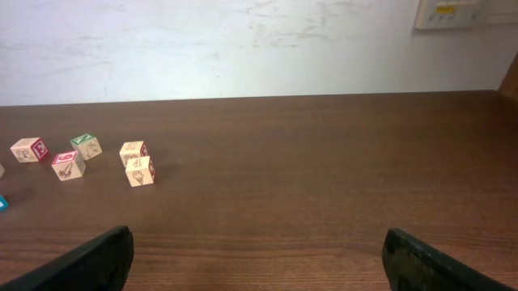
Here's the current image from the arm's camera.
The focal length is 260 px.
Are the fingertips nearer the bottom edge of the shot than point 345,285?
no
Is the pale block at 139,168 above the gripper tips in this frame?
yes
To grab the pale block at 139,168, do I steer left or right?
left
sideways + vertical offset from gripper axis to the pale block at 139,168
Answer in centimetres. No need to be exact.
left by 16 centimetres, down by 11 centimetres
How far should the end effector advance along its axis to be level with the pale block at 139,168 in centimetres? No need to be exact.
approximately 24 centimetres
